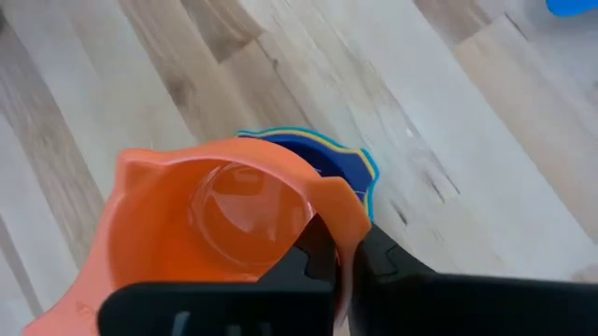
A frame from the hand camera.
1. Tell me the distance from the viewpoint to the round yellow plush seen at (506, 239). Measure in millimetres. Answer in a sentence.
I can't answer that: there isn't a round yellow plush in the photo.
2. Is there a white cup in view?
No.
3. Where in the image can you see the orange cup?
(225, 219)
